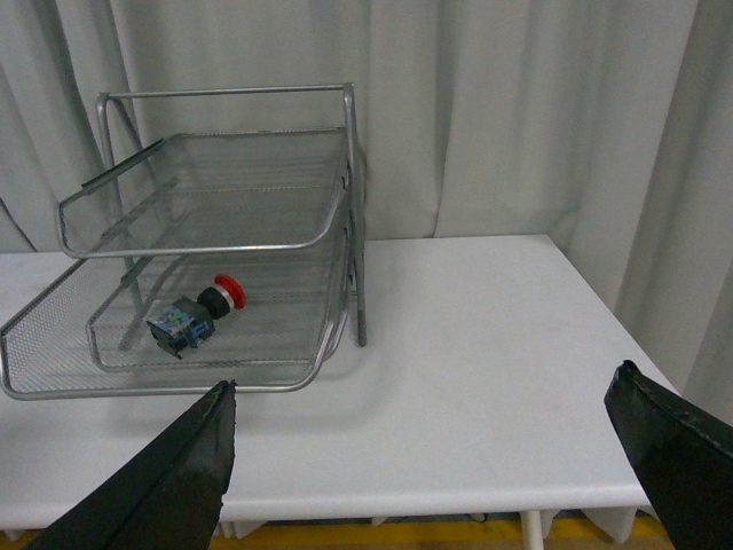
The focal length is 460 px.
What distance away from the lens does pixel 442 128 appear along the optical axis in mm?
660

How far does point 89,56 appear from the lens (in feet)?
1.935

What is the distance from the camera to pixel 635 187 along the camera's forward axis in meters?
0.626

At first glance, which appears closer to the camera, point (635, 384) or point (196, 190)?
point (635, 384)

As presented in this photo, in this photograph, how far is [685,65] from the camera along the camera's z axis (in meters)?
0.598

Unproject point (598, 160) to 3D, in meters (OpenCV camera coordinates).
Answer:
(0.333, -0.172, 0.651)

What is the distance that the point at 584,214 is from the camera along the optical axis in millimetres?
690

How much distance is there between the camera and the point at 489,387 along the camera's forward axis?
1.519 feet

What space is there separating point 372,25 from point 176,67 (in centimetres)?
26.5

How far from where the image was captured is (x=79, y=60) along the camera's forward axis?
1.941 ft

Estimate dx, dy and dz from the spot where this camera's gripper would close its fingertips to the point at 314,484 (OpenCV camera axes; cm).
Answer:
(-5.2, 14.7, 27.7)

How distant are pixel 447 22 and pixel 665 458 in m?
0.626

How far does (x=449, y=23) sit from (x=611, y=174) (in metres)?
0.305

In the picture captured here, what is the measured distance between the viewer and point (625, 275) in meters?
0.718

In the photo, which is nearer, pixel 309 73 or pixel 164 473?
pixel 164 473

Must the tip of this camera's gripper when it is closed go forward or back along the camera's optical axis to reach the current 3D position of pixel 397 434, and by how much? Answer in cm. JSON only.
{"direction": "forward", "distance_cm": 31.7}

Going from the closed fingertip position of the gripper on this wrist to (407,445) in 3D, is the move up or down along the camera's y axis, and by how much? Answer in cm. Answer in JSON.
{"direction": "down", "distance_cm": 12.5}

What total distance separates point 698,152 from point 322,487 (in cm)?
63.6

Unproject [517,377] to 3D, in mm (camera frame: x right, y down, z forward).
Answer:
(156, 101, 474)

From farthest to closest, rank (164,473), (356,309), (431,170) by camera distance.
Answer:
(431,170) > (356,309) > (164,473)

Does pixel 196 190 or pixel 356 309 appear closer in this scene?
pixel 356 309

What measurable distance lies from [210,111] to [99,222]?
25.4cm

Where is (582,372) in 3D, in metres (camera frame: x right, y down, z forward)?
(0.226, 0.097, 0.477)

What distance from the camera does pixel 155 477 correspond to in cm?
7.0

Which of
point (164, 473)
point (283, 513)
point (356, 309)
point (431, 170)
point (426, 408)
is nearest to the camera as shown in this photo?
point (164, 473)

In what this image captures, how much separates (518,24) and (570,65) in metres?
0.094

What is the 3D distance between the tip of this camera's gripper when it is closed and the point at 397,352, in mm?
419
